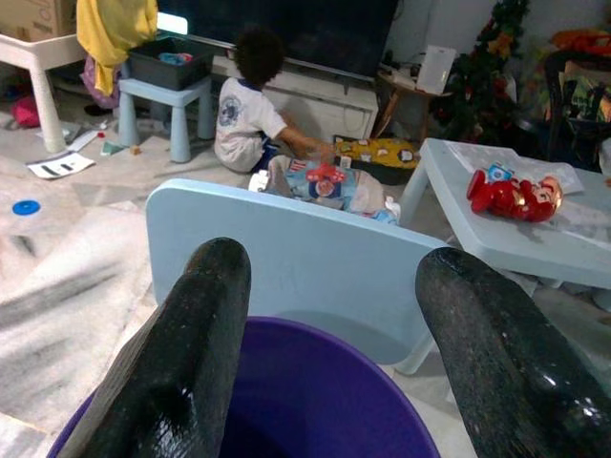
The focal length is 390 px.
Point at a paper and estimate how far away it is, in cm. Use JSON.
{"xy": [474, 156], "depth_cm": 107.5}
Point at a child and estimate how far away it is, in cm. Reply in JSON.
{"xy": [249, 123], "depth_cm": 147.2}
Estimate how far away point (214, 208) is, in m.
0.424
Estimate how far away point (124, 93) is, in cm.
146.3
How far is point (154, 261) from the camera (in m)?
0.465
